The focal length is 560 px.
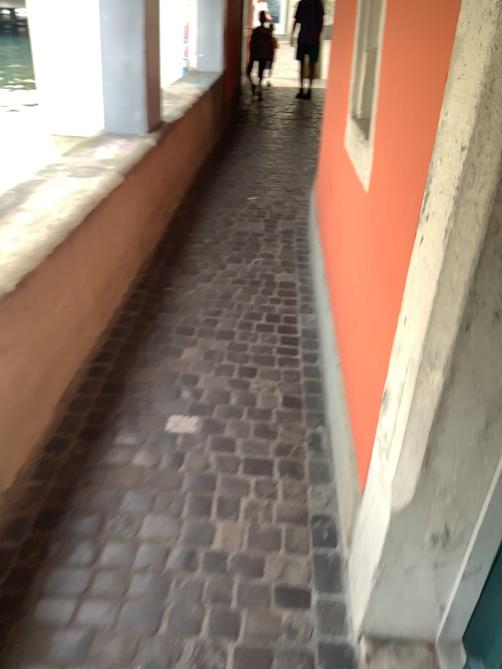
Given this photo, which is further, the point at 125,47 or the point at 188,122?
the point at 188,122

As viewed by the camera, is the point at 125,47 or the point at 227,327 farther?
the point at 125,47

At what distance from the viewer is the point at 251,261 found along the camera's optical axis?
11.1ft

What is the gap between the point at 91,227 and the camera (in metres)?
2.32

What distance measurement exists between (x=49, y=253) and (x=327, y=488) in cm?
124

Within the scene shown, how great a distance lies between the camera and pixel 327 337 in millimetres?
2311

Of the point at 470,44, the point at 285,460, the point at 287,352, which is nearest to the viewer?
the point at 470,44

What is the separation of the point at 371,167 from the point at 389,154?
9.2 inches

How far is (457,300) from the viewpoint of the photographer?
0.93 m

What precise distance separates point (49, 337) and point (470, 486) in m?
1.45

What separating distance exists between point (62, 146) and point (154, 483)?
211cm

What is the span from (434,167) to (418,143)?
5.9 inches

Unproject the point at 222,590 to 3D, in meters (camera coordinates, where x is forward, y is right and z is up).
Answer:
(1.51, -0.07, -0.71)

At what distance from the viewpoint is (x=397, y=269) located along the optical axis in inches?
50.4

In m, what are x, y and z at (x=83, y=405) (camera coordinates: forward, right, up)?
(2.16, -0.64, -0.30)

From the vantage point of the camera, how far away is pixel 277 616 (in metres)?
1.45

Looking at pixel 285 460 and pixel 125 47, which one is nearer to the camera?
pixel 285 460

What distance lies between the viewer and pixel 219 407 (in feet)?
7.15

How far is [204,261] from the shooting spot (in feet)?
11.1

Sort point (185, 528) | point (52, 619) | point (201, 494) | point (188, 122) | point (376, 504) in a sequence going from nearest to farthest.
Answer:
point (376, 504) → point (52, 619) → point (185, 528) → point (201, 494) → point (188, 122)

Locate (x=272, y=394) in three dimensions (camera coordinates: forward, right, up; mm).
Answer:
(2266, 89, -273)

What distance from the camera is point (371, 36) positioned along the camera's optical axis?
2109 mm

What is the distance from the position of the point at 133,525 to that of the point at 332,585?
23.8 inches
